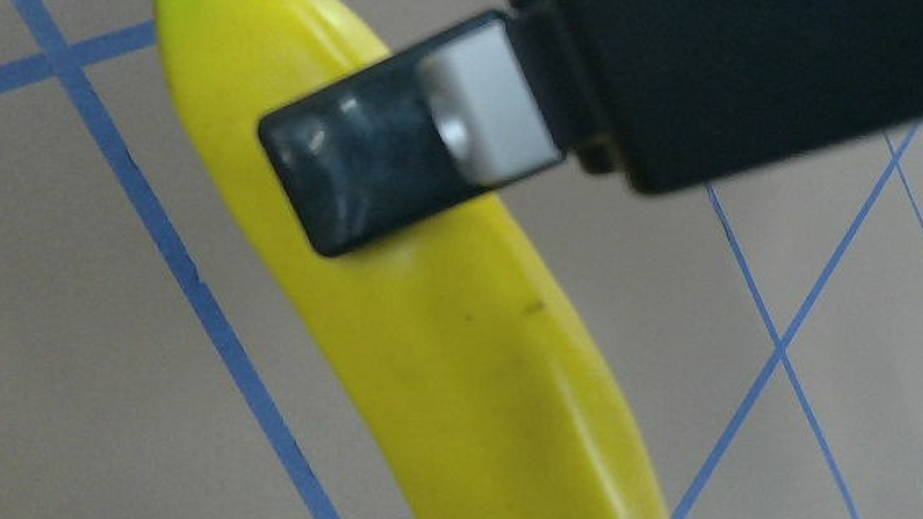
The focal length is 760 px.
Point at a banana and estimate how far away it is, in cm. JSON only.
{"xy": [478, 382], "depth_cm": 12.6}
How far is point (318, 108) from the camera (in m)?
0.10
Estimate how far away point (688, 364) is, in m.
0.55
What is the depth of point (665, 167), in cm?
7.4
